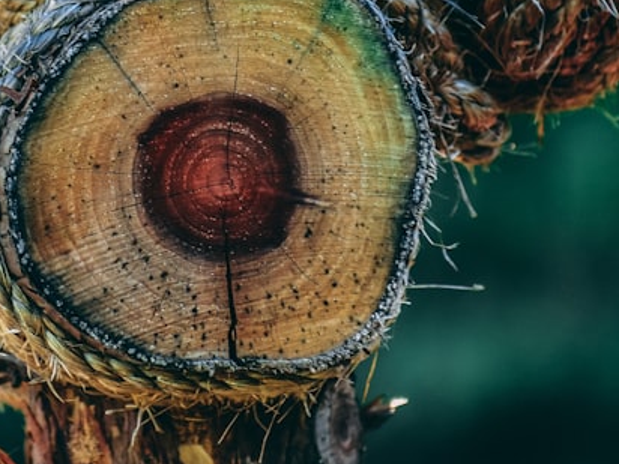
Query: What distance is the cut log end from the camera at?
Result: ~20.2 inches
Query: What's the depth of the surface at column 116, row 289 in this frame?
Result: ~20.0 inches
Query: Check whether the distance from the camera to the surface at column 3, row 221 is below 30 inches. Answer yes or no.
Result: Yes
